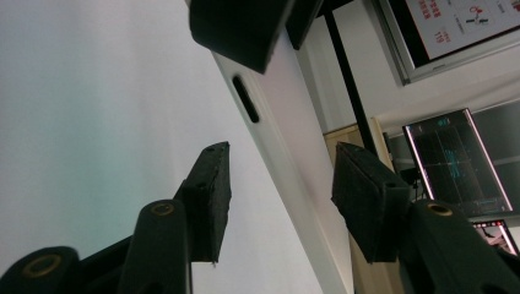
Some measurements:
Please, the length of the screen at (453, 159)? 585 millimetres
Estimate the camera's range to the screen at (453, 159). 1506 millimetres
